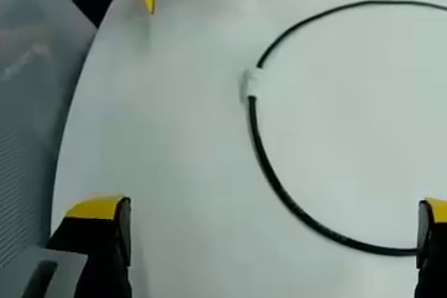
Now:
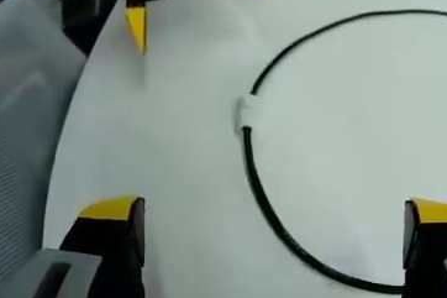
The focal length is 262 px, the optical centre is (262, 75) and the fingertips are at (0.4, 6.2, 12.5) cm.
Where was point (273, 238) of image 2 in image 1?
[274, 199]
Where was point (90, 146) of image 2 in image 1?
[100, 114]
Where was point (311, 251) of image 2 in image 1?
[307, 211]
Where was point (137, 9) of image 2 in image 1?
out of view
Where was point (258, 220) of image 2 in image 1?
[261, 183]
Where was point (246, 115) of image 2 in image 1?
[252, 86]
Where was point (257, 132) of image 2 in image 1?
[262, 103]
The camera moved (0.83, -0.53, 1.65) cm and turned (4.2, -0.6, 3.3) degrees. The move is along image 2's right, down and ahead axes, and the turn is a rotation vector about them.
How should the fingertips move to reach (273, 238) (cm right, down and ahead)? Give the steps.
In image 1: (274, 199)
Lens distortion: too large to triangulate
Estimated depth ≈ 15.1 cm
Right of the camera ≈ 0.7 cm
Down from the camera ≈ 10.9 cm
Offset = (right, down, depth) − fingertips = (0.7, 10.9, 15.1) − (0.4, 6.2, 12.5) = (0.3, 4.7, 2.6) cm
Would closing now pinch that exact spot? no
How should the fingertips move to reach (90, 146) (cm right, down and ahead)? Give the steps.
In image 1: (100, 114)
Lens distortion: too large to triangulate
Estimated depth ≈ 21.4 cm
Right of the camera ≈ -17.1 cm
Down from the camera ≈ 7.1 cm
Offset = (right, down, depth) − fingertips = (-17.1, 7.1, 21.4) − (0.4, 6.2, 12.5) = (-17.5, 0.9, 8.9) cm
Would closing now pinch that exact spot? no
